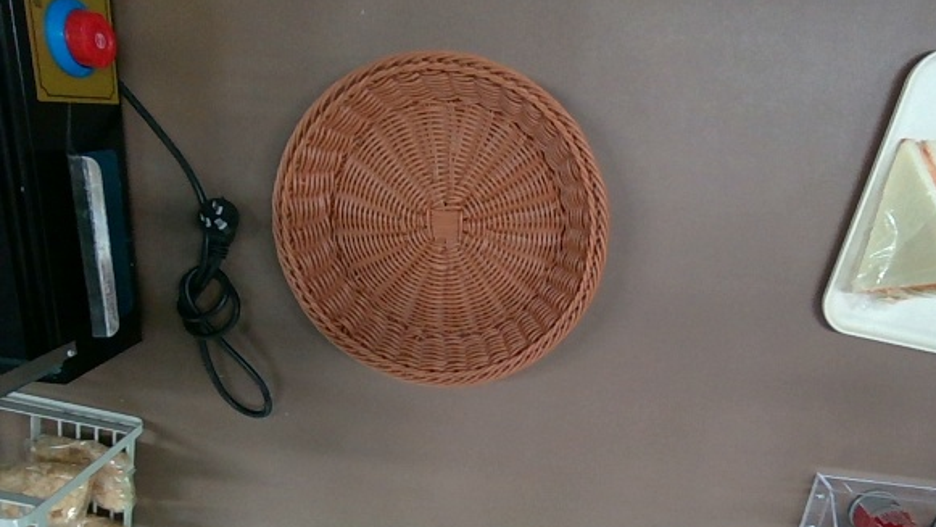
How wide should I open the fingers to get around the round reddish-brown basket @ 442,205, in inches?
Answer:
11.5 in
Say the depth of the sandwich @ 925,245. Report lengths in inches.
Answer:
21.6 in
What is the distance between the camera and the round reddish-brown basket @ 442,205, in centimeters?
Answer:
57.8 cm
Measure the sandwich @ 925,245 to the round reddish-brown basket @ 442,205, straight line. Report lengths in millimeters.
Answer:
433 mm
